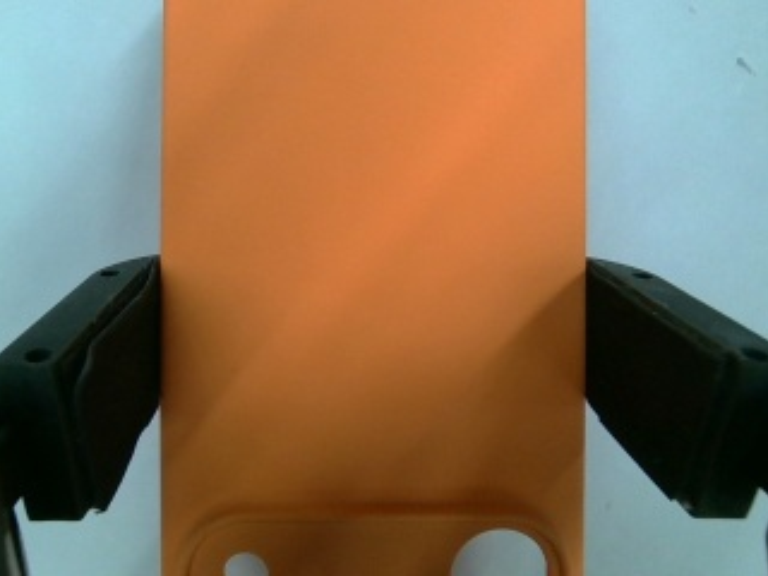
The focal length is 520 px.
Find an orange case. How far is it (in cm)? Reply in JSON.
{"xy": [373, 142], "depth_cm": 8.4}
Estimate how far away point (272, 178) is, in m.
0.084
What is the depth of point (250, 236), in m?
0.084
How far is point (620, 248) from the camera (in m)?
0.128
